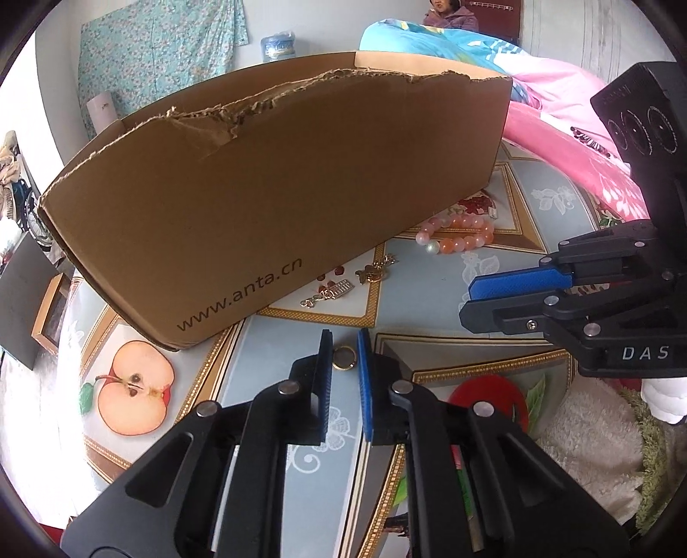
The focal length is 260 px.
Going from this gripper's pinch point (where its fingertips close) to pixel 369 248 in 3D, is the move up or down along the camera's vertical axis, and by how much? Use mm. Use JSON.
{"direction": "up", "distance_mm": 51}

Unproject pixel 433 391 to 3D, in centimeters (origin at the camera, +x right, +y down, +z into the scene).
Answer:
(4.2, 5.7, 11.2)

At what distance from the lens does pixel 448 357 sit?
0.404 feet

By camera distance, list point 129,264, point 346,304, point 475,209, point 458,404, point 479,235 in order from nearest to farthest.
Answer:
point 129,264 → point 458,404 → point 346,304 → point 479,235 → point 475,209

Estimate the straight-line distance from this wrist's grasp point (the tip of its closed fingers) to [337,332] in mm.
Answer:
8

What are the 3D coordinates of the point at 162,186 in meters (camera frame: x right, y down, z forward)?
(-0.062, -0.030, 0.071)

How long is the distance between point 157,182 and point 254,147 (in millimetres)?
37

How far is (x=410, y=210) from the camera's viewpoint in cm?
17.2

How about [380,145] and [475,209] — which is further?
[475,209]

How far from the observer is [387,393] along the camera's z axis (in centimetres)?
7.9

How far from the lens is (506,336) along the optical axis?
0.126 m

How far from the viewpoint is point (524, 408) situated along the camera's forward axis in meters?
0.099

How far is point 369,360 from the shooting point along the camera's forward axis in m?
0.097

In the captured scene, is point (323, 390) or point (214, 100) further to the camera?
point (214, 100)

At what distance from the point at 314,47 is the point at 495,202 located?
2.245 m

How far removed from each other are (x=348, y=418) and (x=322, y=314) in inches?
2.31

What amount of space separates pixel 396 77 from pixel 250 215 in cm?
9.0

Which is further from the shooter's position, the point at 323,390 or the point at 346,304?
the point at 346,304

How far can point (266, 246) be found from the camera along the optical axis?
119 millimetres

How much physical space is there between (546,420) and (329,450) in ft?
0.375

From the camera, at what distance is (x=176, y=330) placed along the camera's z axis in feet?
0.377

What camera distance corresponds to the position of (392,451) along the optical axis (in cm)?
9.5

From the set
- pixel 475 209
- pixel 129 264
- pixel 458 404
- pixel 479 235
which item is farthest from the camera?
pixel 475 209

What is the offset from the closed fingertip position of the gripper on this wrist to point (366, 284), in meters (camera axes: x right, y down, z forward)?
(0.013, -0.028, 0.026)

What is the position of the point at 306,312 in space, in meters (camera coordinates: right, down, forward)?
(-0.022, 0.022, 0.145)

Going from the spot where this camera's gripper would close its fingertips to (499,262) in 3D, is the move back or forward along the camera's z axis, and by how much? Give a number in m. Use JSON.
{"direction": "forward", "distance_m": 0.032}

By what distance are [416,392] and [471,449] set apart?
0.086 feet
